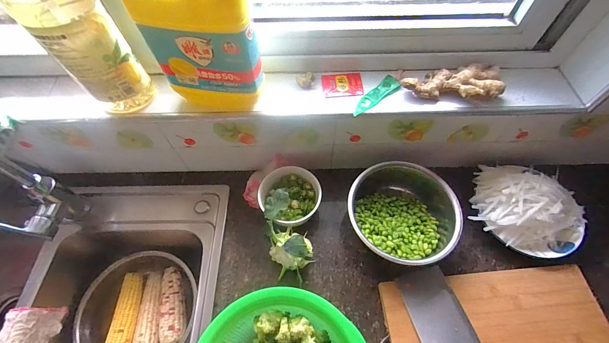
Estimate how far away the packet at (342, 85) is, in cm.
49.8
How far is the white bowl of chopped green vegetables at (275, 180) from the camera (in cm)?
53.5
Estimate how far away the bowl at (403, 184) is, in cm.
51.4
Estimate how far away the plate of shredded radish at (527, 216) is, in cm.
51.5
